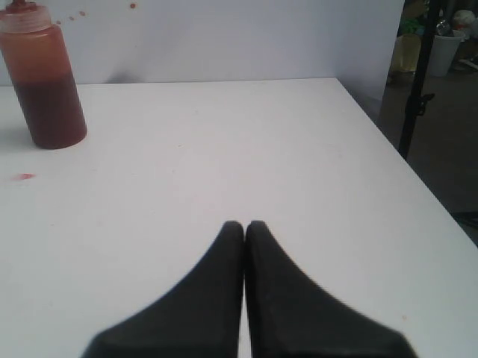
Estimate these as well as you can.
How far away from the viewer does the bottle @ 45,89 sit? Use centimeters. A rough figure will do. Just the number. 46
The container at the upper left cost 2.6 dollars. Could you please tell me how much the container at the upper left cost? 2.6 dollars
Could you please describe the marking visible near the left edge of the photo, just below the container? There is a small reddish smudge there.
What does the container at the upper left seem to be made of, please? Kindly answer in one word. Plastic
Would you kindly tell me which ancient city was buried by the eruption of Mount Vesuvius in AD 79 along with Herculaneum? Pompeii was buried by that eruption along with Herculaneum.
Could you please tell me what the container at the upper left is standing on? It is standing on a white tabletop.
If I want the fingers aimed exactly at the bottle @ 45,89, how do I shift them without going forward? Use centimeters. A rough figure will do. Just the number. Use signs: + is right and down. (-24, 0)
